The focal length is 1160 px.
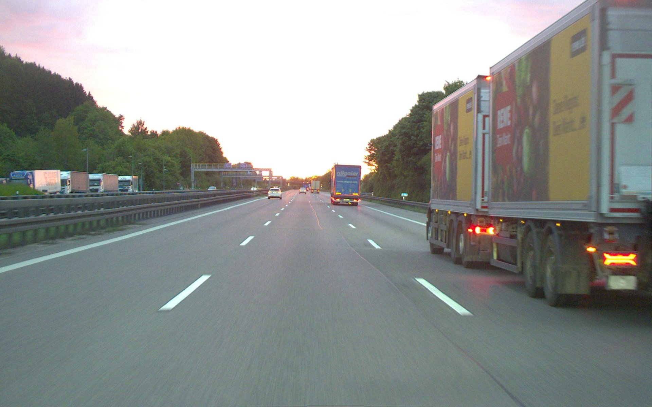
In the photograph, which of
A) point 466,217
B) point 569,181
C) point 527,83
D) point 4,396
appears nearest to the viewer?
point 4,396

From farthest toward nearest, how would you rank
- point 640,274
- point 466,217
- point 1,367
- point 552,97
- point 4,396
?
point 466,217 > point 552,97 > point 640,274 > point 1,367 > point 4,396

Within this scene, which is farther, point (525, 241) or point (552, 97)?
point (525, 241)

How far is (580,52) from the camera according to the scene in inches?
560

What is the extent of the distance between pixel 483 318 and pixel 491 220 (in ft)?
21.4

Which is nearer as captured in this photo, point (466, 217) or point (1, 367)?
point (1, 367)

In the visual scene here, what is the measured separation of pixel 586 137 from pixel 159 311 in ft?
19.0

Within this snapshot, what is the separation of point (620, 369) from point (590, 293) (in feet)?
11.8

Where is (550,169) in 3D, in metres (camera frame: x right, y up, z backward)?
(3.08, 0.40, -15.84)

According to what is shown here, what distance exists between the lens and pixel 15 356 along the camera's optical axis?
35.7 ft

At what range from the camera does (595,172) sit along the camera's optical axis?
43.9 feet

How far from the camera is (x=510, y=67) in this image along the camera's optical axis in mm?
18864

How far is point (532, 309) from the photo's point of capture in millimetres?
16152

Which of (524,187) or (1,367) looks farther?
(524,187)

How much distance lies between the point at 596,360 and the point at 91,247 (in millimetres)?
20785

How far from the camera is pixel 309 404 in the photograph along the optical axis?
8.53 m

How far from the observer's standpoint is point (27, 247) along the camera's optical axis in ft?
96.2

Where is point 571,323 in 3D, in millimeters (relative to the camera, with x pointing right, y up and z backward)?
(3058, -1530, -14389)

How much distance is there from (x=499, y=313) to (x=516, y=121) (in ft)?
13.4

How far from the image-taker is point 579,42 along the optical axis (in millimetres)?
14186

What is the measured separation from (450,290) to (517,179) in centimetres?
212

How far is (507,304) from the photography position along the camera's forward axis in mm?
16845

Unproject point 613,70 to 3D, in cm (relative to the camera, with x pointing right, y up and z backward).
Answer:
(317, 140, -1271)
